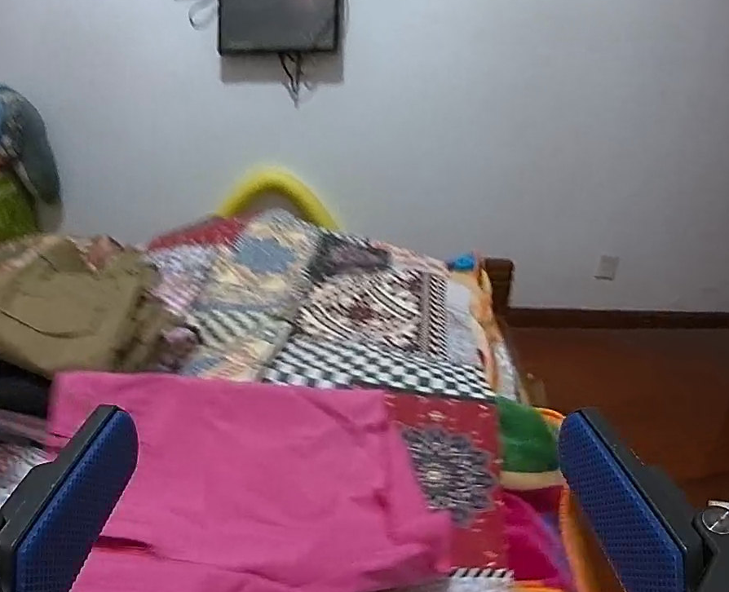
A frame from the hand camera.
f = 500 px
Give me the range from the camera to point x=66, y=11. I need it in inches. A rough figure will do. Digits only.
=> 56
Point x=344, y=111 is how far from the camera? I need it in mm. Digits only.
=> 1599
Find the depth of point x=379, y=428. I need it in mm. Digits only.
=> 480
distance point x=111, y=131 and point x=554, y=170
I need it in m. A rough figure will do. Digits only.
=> 1.61
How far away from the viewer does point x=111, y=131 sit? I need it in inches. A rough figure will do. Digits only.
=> 64
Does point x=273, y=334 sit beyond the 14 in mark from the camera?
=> yes
